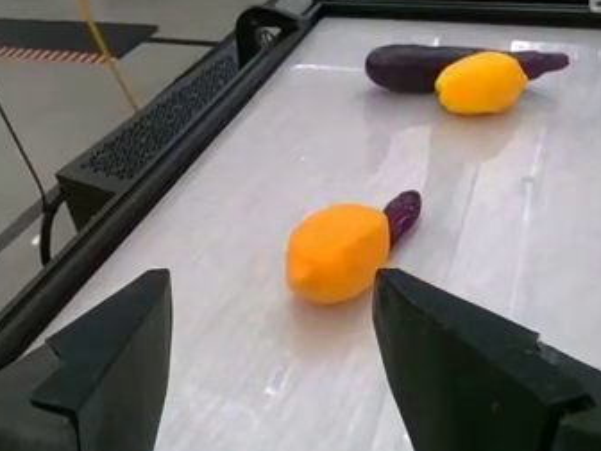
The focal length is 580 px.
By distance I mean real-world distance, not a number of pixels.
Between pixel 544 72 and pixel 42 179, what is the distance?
1.890 meters

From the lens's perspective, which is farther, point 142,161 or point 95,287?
point 142,161

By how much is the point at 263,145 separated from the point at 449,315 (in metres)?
0.416

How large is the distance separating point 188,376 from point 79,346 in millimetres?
252

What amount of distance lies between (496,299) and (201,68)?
107.3 centimetres

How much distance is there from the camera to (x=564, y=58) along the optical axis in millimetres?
518

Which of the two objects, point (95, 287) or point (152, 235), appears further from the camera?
point (152, 235)

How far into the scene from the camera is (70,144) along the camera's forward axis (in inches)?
87.26

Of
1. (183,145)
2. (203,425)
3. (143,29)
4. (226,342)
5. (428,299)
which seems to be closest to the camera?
(428,299)

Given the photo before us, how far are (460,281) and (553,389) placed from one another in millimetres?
299

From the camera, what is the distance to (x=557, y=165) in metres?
0.444

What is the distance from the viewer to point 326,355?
12.64 inches

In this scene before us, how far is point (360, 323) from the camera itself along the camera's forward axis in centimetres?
33.8

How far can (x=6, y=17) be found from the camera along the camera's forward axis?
11.484 feet

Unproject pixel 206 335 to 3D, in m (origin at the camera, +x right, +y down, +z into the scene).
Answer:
(-0.055, 0.064, 0.335)

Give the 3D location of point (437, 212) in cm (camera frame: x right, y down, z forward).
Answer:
(9.1, -1.0, 41.1)

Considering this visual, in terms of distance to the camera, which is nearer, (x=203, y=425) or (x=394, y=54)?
(x=203, y=425)

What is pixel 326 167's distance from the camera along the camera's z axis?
460mm

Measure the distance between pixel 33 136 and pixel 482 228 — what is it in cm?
227.4

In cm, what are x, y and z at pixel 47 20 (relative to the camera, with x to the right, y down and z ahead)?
(-156.9, -127.2, 337.3)

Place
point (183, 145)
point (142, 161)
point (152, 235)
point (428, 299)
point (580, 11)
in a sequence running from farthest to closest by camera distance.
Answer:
point (142, 161) > point (580, 11) > point (183, 145) > point (152, 235) > point (428, 299)

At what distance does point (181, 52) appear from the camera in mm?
2831

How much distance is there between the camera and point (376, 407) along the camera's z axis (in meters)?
0.296
